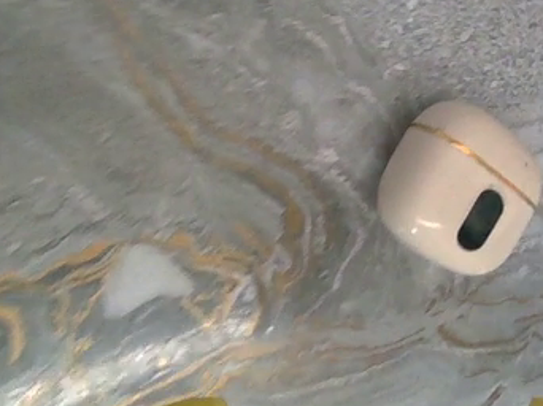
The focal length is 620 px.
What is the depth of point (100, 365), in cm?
15.3
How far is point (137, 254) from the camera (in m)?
0.15
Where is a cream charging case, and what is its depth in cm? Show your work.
Pixel: (459, 194)
Endpoints: (423, 254), (497, 121)
Apparent size = sqrt((497 - 423)^2 + (254 - 121)^2) = 152 px
True size: about 4.4 cm
Depth = focal length * true size / apparent size = 620 * 4.4 / 152 = 17.9 cm
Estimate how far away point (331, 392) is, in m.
0.20
